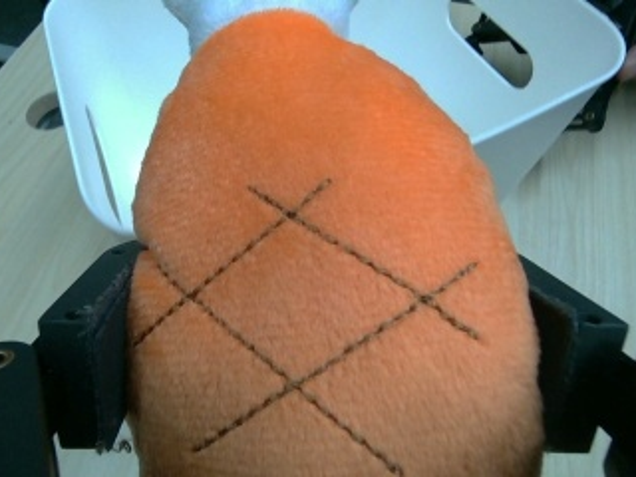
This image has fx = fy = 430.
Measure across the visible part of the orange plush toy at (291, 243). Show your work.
Physical size ≈ 6.1 cm
Edges: (144, 243), (511, 243)
Apparent size = 511 − 144 = 367 px
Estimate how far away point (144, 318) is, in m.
0.07
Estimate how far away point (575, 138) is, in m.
0.35
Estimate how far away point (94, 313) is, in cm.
6.6
